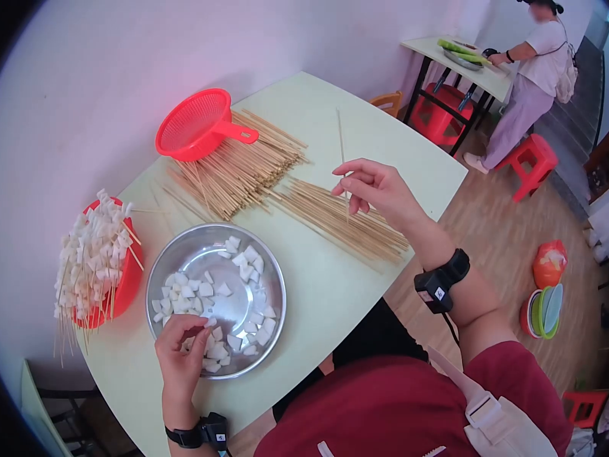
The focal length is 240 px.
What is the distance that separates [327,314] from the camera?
342 mm

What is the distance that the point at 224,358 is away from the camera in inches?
12.11

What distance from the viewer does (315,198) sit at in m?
0.428

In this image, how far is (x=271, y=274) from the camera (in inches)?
13.93

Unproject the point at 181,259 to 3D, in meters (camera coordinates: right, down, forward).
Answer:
(-0.215, 0.054, 0.366)

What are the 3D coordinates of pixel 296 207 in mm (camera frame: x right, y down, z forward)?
(-15, -37, 421)

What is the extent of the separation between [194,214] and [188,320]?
0.221 metres

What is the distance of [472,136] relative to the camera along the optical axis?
1.561m

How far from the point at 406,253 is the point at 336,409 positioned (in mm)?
281

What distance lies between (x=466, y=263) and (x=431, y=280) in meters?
0.067

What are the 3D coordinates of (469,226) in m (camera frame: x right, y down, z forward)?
(1.025, -0.011, 1.203)

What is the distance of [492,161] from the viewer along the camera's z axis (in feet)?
4.211

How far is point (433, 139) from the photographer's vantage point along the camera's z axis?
122.4cm

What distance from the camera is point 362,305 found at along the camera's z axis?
0.345 m

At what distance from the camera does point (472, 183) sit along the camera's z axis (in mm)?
1375

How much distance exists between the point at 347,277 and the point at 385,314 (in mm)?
355
